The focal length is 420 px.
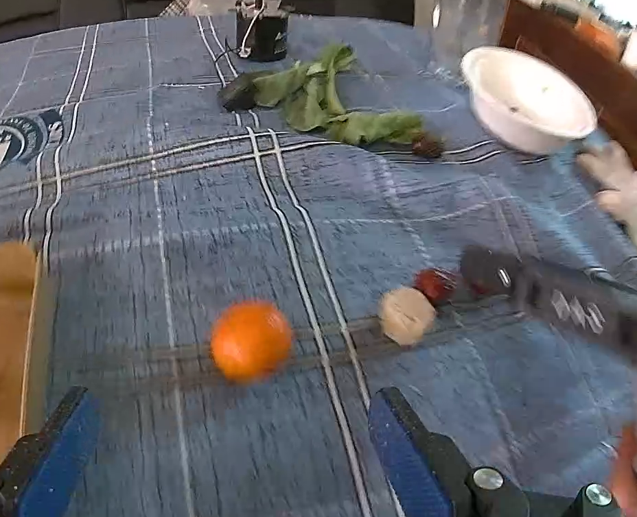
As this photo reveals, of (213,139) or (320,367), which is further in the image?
(213,139)

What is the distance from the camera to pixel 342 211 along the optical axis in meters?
0.268

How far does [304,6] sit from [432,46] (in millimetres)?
806

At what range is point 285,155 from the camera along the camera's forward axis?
288 millimetres

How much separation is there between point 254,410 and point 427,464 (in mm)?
112

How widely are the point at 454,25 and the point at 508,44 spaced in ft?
2.432

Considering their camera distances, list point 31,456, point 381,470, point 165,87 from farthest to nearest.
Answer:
point 165,87, point 381,470, point 31,456

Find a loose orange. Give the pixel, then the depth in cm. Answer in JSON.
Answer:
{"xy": [250, 339], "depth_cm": 17.0}

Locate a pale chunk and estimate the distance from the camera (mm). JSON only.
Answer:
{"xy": [405, 315], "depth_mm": 208}

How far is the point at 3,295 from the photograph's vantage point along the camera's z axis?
0.581 feet

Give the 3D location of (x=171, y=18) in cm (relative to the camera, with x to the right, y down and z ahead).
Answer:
(-19.0, -34.6, 50.3)

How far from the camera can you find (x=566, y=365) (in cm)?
22.2

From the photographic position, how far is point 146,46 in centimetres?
43.5

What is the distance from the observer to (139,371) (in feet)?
0.585

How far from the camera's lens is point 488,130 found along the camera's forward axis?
1.267 feet

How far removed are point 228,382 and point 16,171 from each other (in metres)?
0.235

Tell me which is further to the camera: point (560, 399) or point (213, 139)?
point (213, 139)

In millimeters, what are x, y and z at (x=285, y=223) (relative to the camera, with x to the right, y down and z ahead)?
(-19, -21, 251)

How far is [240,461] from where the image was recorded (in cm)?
16.0

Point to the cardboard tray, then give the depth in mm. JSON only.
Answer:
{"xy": [33, 324], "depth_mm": 144}
